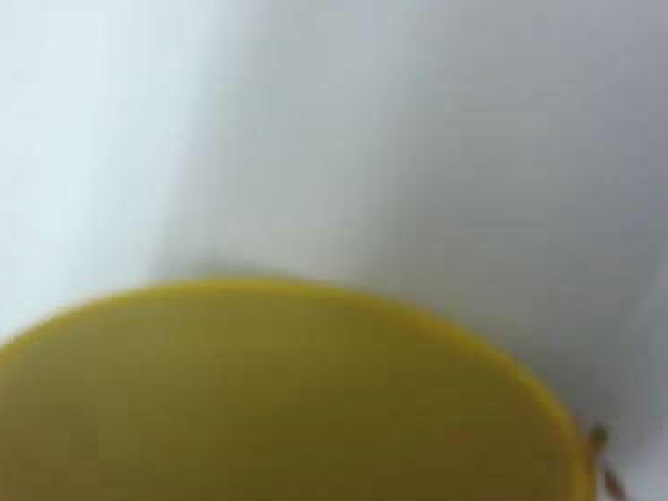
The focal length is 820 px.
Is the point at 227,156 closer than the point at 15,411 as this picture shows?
No

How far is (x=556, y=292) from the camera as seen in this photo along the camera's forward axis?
4.69 inches

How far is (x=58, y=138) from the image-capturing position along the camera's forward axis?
5.57 inches

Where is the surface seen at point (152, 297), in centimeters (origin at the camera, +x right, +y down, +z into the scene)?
(-2.8, 0.7, 12.6)

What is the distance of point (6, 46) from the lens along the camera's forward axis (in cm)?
13.9

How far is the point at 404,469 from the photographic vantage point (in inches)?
3.90

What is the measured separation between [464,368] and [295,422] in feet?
0.091

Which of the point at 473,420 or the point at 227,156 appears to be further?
the point at 227,156

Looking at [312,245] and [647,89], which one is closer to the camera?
[647,89]

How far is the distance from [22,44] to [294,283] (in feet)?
0.202

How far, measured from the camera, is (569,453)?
10.7 cm

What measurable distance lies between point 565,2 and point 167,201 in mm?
70

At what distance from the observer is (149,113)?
0.134 m

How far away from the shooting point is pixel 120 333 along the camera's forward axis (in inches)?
4.64

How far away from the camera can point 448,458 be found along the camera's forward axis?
0.334ft

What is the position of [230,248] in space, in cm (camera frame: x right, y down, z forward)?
(-1.7, 0.0, 13.6)

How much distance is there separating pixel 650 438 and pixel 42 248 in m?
0.107

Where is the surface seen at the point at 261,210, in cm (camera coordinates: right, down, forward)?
(-1.2, -0.6, 13.2)

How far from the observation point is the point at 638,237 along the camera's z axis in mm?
113

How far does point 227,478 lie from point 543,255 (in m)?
0.055
